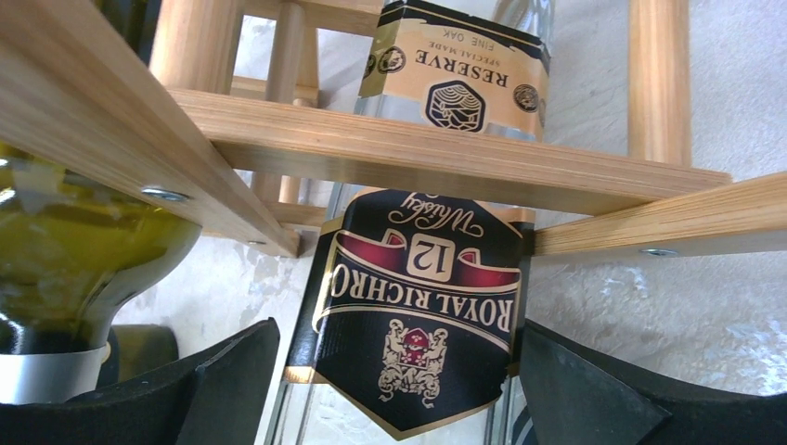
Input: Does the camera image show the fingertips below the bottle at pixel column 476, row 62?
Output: Yes.
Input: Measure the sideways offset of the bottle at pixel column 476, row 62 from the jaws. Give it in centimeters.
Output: For the bottle at pixel column 476, row 62: 2.6 cm right.
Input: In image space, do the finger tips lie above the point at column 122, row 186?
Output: No.
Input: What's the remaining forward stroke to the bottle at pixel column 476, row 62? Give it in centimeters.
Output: Approx. 3.8 cm.
